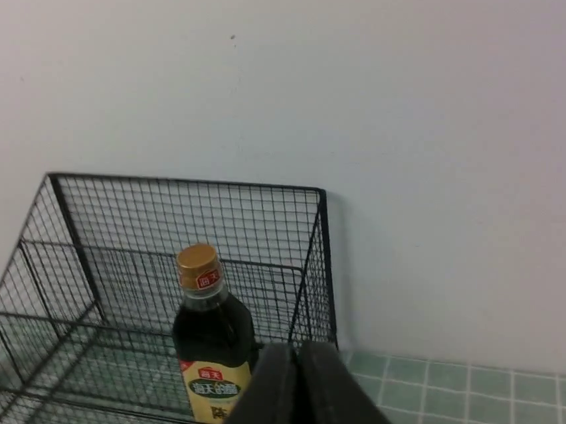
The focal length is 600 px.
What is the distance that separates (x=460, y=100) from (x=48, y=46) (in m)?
0.439

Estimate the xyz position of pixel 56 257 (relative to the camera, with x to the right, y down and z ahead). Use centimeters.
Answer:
(-32.1, 6.4, 85.0)

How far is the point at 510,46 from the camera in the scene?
0.526 metres

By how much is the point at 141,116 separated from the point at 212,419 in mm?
338

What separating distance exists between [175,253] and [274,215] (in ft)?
0.525

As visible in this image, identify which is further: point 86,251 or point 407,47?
point 86,251

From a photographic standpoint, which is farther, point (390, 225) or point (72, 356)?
point (72, 356)

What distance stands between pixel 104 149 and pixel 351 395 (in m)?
0.678

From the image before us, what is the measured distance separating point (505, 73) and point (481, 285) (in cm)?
24.0

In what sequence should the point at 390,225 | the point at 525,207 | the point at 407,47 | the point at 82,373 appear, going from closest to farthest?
the point at 407,47, the point at 525,207, the point at 390,225, the point at 82,373

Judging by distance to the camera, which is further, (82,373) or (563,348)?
(82,373)

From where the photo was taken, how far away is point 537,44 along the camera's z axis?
0.518 m

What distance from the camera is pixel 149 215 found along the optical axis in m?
0.761

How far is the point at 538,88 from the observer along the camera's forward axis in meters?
0.537

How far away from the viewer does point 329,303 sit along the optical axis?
0.724 m

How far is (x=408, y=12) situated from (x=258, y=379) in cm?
49.5

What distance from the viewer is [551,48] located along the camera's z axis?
51.6 centimetres

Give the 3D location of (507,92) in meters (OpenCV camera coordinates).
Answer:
(0.201, -0.107, 0.547)

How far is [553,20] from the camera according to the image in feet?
1.656

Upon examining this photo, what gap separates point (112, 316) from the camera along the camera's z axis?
884mm

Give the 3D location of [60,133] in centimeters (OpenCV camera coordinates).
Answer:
(-26.9, -9.5, 72.9)

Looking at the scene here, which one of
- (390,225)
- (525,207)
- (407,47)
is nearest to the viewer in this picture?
(407,47)

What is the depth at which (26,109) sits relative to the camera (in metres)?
0.725
